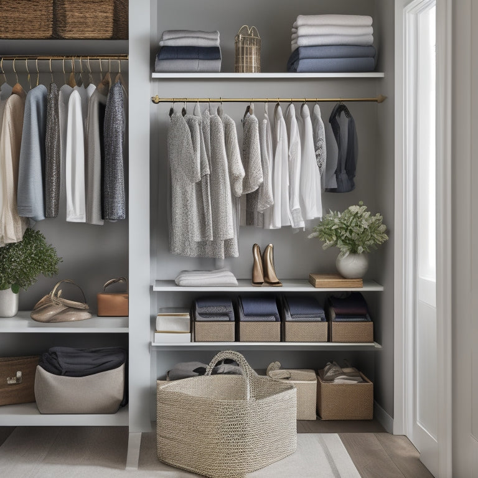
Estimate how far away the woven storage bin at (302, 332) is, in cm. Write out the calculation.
Edges: (283, 332), (327, 332)
Physical size ≈ 24.1 cm
Apparent size = 327 - 283 = 44 px
Focal length ≈ 550 px
Depth = focal length × physical size / apparent size = 550 × 24.1 / 44 = 301.2 cm
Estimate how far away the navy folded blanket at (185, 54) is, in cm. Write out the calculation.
Edges: (157, 53), (220, 53)
Physical size ≈ 33.7 cm
Apparent size = 220 - 157 = 63 px
Depth = focal length × physical size / apparent size = 550 × 33.7 / 63 = 294.2 cm
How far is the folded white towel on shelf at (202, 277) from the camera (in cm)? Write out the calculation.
Edges: (175, 279), (236, 279)
Physical size ≈ 32.9 cm
Apparent size = 236 - 175 = 61 px
Depth = focal length × physical size / apparent size = 550 × 32.9 / 61 = 296.6 cm
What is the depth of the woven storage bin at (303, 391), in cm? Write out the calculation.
Edges: (300, 369), (300, 420)
Physical size ≈ 27.7 cm
Apparent size = 420 - 369 = 51 px
Depth = focal length × physical size / apparent size = 550 × 27.7 / 51 = 298.7 cm
